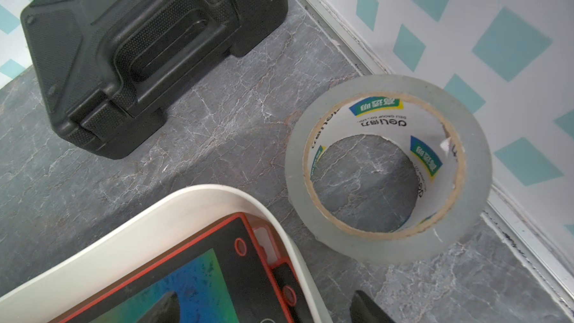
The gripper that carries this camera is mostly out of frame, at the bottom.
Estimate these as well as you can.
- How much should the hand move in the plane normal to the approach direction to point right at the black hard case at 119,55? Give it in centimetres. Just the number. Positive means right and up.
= [-13.2, 10.0]
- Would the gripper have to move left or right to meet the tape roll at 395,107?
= right
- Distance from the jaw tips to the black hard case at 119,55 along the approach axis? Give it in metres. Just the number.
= 0.156
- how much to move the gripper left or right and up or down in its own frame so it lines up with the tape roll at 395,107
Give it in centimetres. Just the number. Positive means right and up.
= [8.0, 6.9]
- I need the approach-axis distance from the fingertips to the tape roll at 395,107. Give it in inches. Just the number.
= 3.1
